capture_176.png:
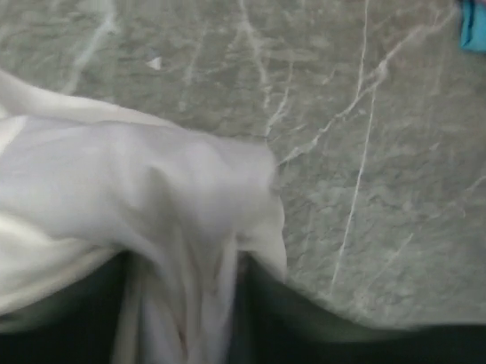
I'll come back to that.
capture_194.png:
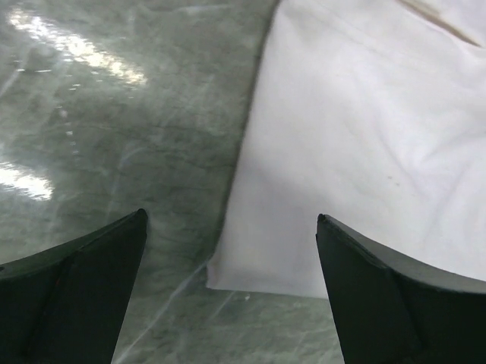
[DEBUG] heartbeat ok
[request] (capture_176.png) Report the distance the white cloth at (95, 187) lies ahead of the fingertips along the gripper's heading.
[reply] 0.048 m
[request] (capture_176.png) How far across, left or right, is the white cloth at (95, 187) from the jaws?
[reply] 0.051 m left
